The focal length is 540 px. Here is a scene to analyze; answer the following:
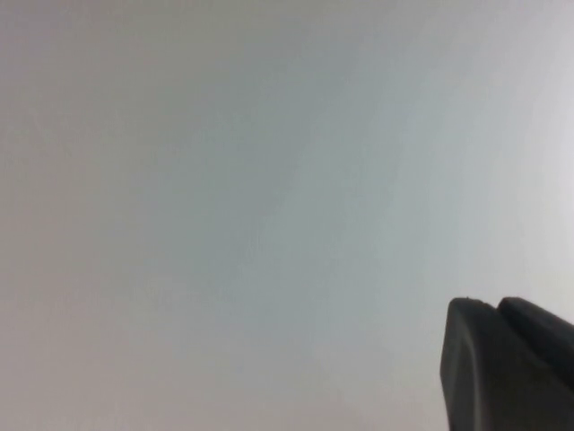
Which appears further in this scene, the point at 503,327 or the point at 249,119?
the point at 249,119

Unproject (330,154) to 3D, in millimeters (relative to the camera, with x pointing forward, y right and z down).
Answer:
(492, 42, -66)

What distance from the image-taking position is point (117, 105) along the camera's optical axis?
0.46 meters

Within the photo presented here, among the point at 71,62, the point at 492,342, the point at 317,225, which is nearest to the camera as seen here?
the point at 492,342

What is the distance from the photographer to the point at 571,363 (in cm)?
8.4

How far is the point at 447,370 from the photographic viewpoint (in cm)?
11.5

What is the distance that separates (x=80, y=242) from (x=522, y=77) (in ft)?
1.39

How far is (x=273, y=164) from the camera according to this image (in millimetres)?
487

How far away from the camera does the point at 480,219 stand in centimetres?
52.6

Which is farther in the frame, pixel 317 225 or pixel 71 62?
pixel 317 225

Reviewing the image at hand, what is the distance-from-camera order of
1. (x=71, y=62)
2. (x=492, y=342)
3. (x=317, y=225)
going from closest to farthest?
(x=492, y=342) → (x=71, y=62) → (x=317, y=225)

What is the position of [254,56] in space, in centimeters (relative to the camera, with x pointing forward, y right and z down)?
(46.3, -2.5, -14.5)

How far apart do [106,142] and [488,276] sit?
0.38 metres

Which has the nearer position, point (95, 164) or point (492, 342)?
point (492, 342)

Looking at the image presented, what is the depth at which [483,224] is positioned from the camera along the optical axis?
0.53 meters

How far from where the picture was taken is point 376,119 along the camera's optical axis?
0.49m

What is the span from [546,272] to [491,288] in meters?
0.06

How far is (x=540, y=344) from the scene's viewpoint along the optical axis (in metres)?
0.09

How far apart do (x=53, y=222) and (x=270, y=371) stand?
0.24 meters

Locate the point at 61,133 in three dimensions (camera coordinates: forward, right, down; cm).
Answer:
(45.7, -18.5, -7.9)

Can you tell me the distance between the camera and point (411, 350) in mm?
543

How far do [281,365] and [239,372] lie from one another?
0.135ft

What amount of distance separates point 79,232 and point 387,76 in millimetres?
303
